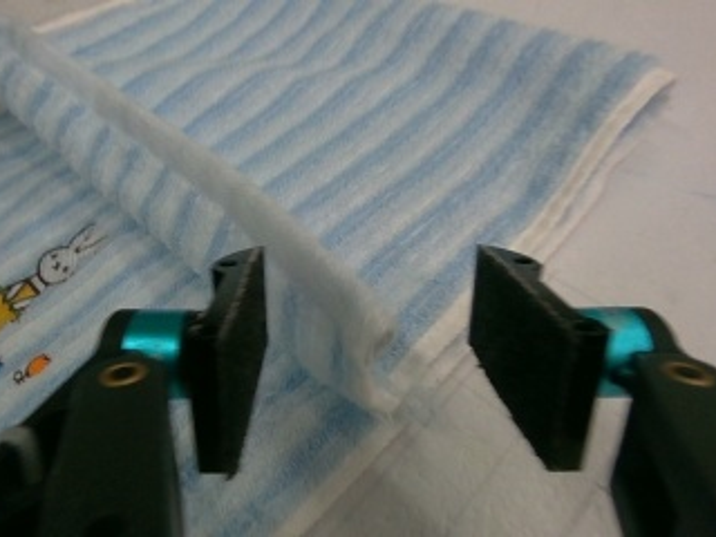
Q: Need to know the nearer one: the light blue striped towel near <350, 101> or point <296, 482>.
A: Point <296, 482>.
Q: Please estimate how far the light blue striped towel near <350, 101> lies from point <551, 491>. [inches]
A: ~7 inches.
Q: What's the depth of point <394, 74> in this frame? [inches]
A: ~9 inches.
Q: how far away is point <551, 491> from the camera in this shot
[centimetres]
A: ~12 centimetres.
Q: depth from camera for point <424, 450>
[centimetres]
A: ~13 centimetres.
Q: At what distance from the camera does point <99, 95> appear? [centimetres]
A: ~18 centimetres.
